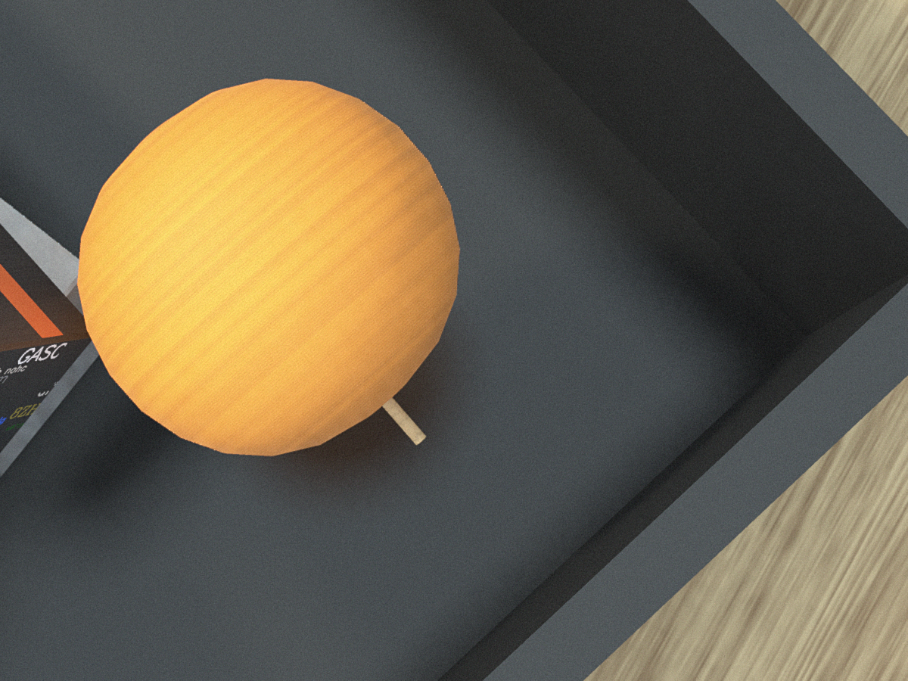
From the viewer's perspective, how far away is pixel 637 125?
1.350 ft

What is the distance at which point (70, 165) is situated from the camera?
435 millimetres

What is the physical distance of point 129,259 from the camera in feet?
0.978

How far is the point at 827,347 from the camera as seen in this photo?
33.6 centimetres

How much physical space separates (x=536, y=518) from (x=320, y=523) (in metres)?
0.053

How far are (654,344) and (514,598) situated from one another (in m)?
0.071

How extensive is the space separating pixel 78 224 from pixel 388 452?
0.097 m

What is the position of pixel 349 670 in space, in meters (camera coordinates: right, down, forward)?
(-0.025, 0.080, 0.420)

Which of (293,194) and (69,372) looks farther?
(69,372)

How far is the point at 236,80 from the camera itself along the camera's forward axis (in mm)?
438

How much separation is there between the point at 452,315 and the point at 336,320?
0.136 meters

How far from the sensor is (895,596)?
1.394 feet

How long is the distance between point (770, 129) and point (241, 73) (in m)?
0.157

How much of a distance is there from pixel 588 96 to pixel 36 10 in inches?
5.58

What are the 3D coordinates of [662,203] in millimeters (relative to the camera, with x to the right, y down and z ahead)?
(52, -34, 434)

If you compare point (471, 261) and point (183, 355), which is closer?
point (183, 355)

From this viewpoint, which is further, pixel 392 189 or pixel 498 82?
pixel 498 82

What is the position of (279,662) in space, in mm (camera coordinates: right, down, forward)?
(-42, 78, 420)

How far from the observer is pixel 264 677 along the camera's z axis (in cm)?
42.0

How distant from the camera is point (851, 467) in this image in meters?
0.429

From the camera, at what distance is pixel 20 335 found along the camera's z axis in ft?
1.017
